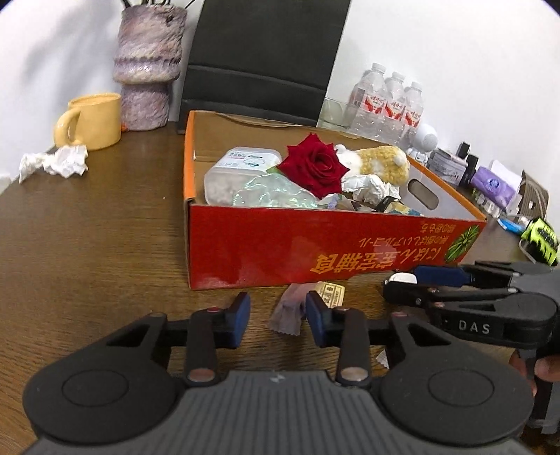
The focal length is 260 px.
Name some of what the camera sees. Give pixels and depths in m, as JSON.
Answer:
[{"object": "red cardboard box", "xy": [315, 245], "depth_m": 0.172}, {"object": "vase", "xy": [147, 66], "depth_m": 0.330}, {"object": "small purple wrapper", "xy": [288, 312], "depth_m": 0.170}, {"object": "yellow mug", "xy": [93, 120], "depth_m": 0.286}]

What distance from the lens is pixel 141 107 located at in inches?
15.07

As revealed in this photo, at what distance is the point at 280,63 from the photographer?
38.5 centimetres

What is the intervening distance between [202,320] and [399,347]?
0.070m

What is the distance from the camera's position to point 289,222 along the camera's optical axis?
0.498 ft

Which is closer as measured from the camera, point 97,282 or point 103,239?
point 97,282

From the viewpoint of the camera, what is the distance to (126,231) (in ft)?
0.659

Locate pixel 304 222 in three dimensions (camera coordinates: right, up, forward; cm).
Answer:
(1.5, 0.7, 15.5)

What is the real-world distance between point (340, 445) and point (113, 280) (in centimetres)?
17.9

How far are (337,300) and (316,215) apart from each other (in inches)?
2.65

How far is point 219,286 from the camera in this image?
0.176 meters

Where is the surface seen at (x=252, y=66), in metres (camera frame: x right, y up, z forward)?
(-0.045, 0.288, 0.383)

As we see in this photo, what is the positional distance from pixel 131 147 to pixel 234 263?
30.7 centimetres

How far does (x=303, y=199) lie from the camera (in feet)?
0.675

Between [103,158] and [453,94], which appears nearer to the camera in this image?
[103,158]

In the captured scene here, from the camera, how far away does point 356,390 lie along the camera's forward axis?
2.07 inches

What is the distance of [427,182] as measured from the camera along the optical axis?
0.337 metres

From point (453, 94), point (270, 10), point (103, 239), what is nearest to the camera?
point (103, 239)
